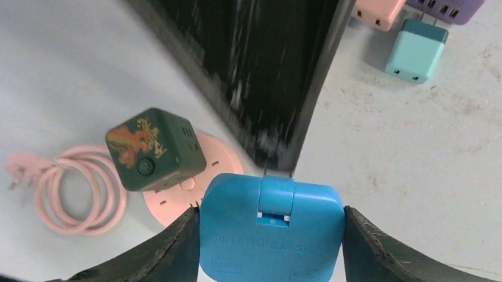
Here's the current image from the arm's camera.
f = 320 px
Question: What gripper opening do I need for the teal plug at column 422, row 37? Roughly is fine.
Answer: ~4 cm.

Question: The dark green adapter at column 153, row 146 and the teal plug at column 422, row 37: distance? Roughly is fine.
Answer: ~25 cm.

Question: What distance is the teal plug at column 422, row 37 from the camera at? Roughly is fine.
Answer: ~28 cm.

